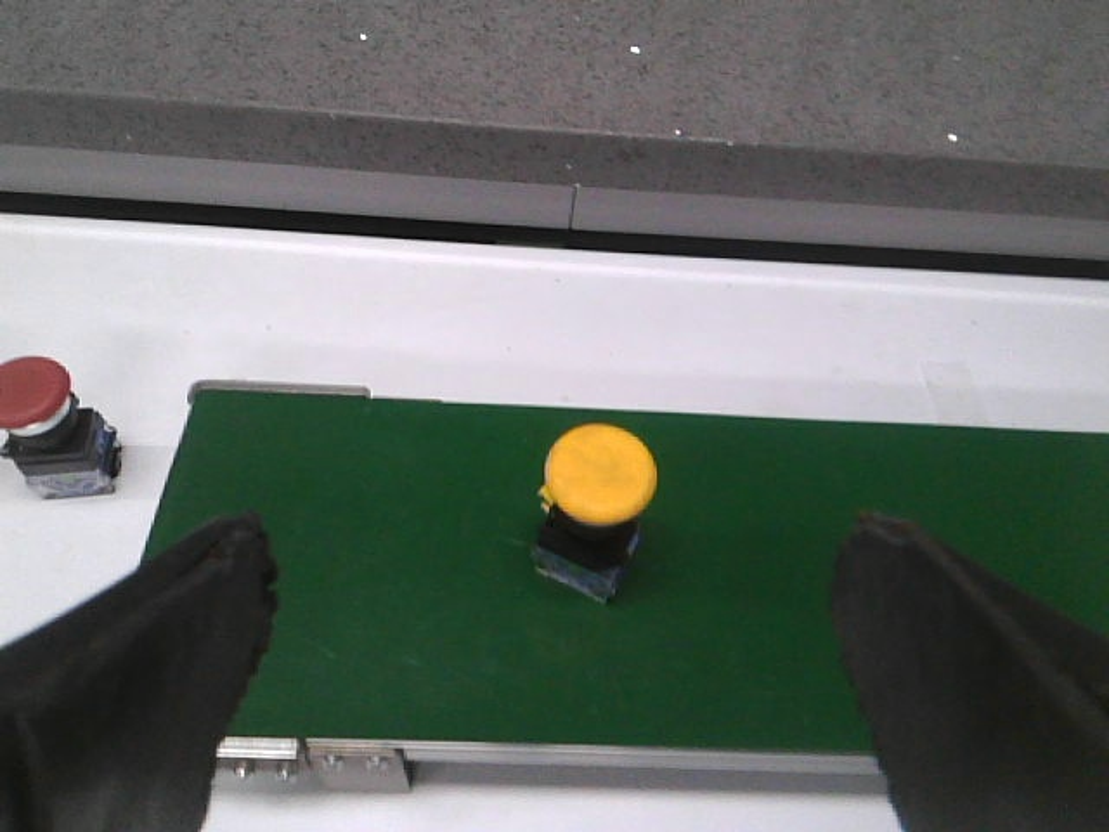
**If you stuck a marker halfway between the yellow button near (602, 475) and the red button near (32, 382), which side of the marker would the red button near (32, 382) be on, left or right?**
left

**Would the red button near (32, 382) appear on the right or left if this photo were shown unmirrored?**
left

